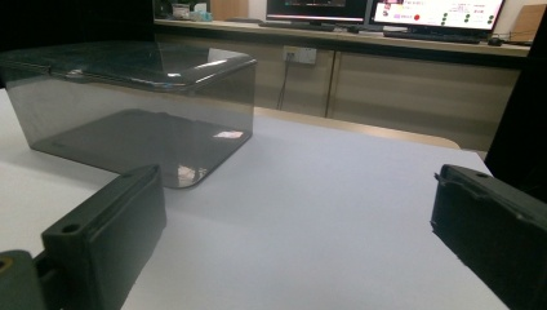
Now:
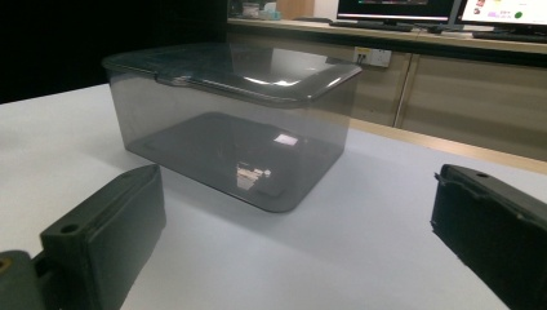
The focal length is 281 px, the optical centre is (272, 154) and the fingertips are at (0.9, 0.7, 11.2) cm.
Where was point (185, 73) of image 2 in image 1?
[79, 66]
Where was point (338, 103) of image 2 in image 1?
[239, 93]
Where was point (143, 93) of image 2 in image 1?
[42, 89]
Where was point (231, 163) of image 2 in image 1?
[143, 152]
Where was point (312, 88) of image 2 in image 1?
[201, 74]
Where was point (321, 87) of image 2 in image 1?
[211, 73]
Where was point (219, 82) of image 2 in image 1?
[112, 72]
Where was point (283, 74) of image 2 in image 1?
[175, 63]
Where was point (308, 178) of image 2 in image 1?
[210, 158]
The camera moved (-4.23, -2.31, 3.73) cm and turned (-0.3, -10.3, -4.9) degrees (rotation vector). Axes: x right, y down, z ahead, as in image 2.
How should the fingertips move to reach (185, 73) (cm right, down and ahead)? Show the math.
Same point in image 1: (79, 66)
Lens distortion: small
Without the rotation = (79, 66) rotated by (0.3, 10.3, 4.9) degrees = (153, 60)
Disparity in x = 153 - 185 = -32 px
Pixels from centre = 153 - 272 = -119 px
Depth = (focal length · move right - pixels from centre · move ahead) / disparity = (281 · (-4.23) - (-119) · 3.73) / (-32) = (-1188.63 - (-443.87)) / (-32) = -744.76 / (-32) = 23.3 cm
Right of the camera = (x - centre x) · depth / focal length = (185 - 272) · 23.3 / 281 = -7.2 cm
Down from the camera = (y - centre y) · depth / focal length = (73 - 154) · 23.3 / 281 = -6.7 cm
From the fingertips = (right, down, depth) - fingertips = (-7.2, -6.7, 23.3) - (0.9, 0.7, 11.2) = (-8.1, -7.4, 12.1) cm
Is that point where the fingertips would close? no
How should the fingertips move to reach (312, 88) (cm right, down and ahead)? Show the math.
Same point in image 1: (201, 74)
Lens distortion: small
Without the rotation = (201, 74) rotated by (0.3, 10.3, 4.9) degrees = (260, 71)
Disparity in x = 260 - 312 = -52 px
Pixels from centre = 260 - 272 = -12 px
Depth = (focal length · move right - pixels from centre · move ahead) / disparity = (281 · (-4.23) - (-12) · 3.73) / (-52) = (-1188.63 - (-44.76)) / (-52) = -1143.87 / (-52) = 22.0 cm
Right of the camera = (x - centre x) · depth / focal length = (312 - 272) · 22.0 / 281 = 3.1 cm
Down from the camera = (y - centre y) · depth / focal length = (88 - 154) · 22.0 / 281 = -5.2 cm
From the fingertips = (right, down, depth) - fingertips = (3.1, -5.2, 22.0) - (0.9, 0.7, 11.2) = (2.2, -5.9, 10.8) cm
Is that point where the fingertips would close? no
